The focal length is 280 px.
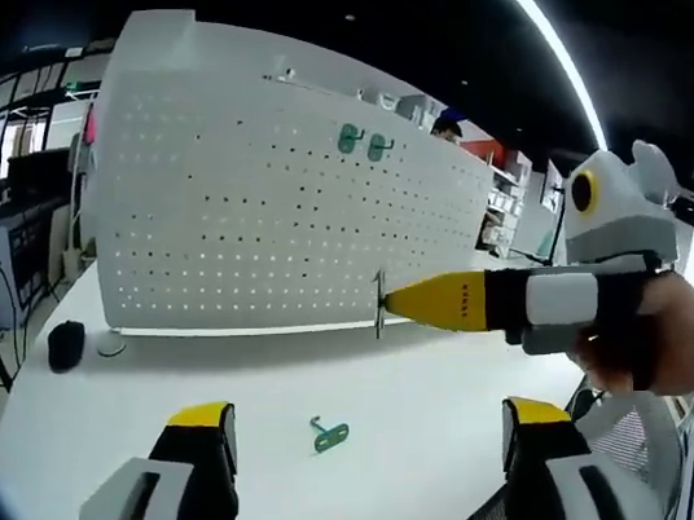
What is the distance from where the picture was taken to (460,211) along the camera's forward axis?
529 millimetres

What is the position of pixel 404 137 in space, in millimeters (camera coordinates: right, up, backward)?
(91, 203, -413)

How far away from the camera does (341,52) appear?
2473 mm

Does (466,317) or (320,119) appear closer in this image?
(466,317)

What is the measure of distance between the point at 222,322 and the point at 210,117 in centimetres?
29.1

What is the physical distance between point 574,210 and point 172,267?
426mm

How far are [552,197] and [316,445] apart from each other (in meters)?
2.321

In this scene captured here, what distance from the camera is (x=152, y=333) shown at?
332 millimetres

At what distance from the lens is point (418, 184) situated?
458mm

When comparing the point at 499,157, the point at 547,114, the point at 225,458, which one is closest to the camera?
the point at 225,458

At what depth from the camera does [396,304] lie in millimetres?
123

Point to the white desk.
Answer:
(118, 409)

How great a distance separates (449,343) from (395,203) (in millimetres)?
291

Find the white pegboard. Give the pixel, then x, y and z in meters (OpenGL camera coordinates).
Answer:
(273, 201), at (-0.100, 0.080, -0.359)

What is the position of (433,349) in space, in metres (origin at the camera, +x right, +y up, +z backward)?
(0.157, -0.165, -0.467)

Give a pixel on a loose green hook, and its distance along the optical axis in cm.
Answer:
(326, 436), 23.3 cm

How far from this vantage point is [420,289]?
0.384 ft

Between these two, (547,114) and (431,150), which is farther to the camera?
(547,114)

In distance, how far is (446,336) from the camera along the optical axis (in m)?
0.522

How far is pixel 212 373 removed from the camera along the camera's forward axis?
0.990 feet
